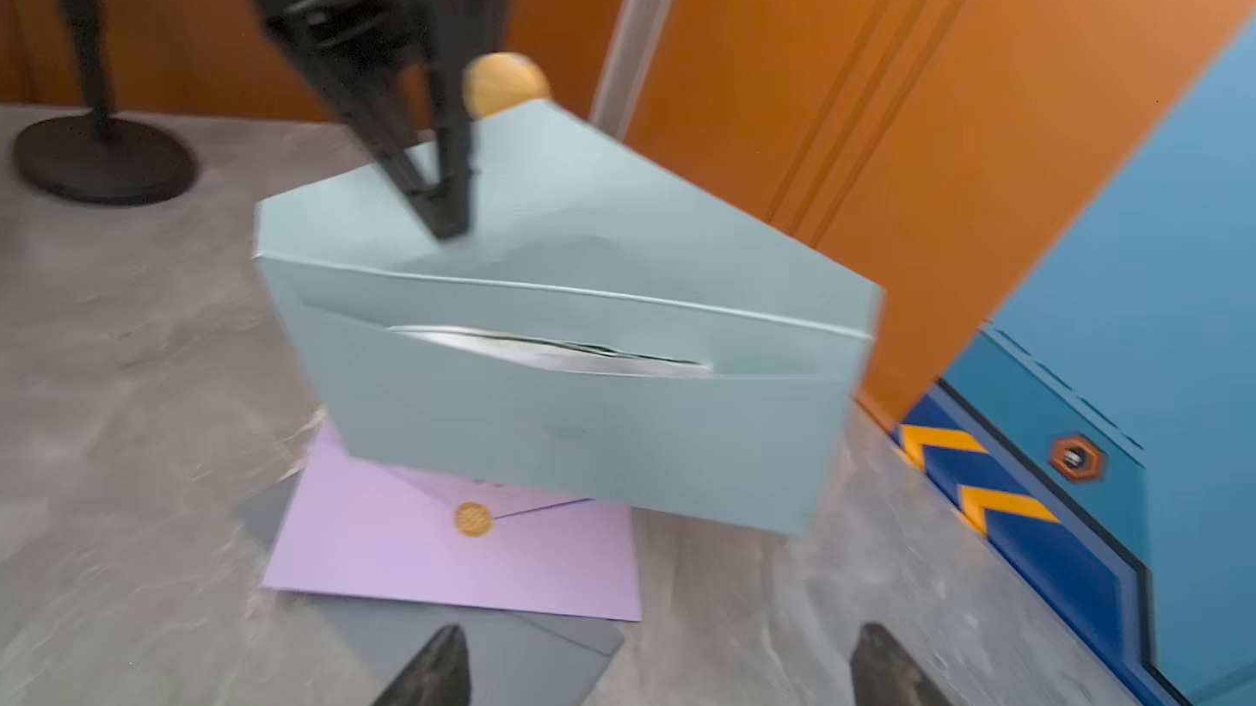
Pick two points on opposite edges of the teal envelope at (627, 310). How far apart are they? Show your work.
True size: about 22.3 cm
Edge pixels: (257, 245), (867, 353)
Apparent size = sqrt((867 - 257)^2 + (353 - 245)^2) = 619 px
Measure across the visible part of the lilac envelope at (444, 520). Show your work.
True size: about 21.9 cm
Edge pixels: (290, 505), (633, 539)
Apparent size = sqrt((633 - 290)^2 + (539 - 505)^2) = 345 px
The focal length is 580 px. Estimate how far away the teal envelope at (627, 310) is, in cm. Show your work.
Depth = focal length * true size / apparent size = 580 * 22.3 / 619 = 20.9 cm
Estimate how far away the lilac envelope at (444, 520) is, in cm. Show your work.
Depth = focal length * true size / apparent size = 580 * 21.9 / 345 = 36.8 cm
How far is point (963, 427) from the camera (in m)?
0.63
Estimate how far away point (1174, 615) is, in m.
0.52
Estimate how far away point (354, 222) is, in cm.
20.9
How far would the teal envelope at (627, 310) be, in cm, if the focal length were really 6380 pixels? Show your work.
Depth = focal length * true size / apparent size = 6380 * 22.3 / 619 = 229.8 cm
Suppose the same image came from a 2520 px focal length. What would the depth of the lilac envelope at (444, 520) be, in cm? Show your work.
Depth = focal length * true size / apparent size = 2520 * 21.9 / 345 = 160.0 cm
